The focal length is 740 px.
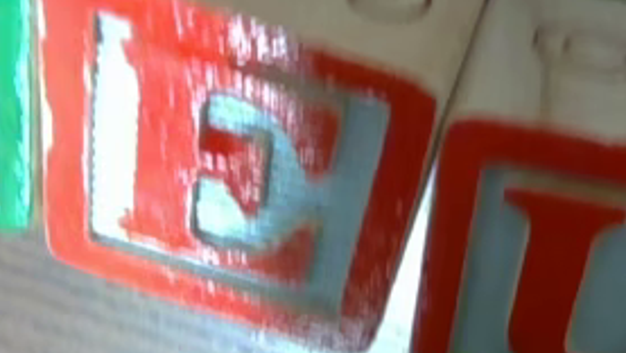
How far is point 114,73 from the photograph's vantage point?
0.185 ft

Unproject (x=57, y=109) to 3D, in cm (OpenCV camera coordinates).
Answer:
(-1.9, -0.5, 6.0)

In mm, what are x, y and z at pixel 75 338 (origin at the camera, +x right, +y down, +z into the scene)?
(-36, 25, 127)

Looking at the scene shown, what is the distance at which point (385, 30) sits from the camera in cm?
5.4

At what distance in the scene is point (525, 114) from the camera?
0.163ft

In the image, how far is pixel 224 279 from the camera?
6.5 cm

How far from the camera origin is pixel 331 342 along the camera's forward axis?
0.065m

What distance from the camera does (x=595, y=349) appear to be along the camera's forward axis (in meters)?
0.056

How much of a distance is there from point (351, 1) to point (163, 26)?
14 mm

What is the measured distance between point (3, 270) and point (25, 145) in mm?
66

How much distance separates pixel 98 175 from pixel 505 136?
33 mm

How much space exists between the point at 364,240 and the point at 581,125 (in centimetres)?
1.9

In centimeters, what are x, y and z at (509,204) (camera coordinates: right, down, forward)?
(1.4, 0.2, 5.2)

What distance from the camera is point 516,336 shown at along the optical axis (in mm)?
58

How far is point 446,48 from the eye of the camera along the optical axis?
54mm

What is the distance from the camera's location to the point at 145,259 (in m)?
0.066
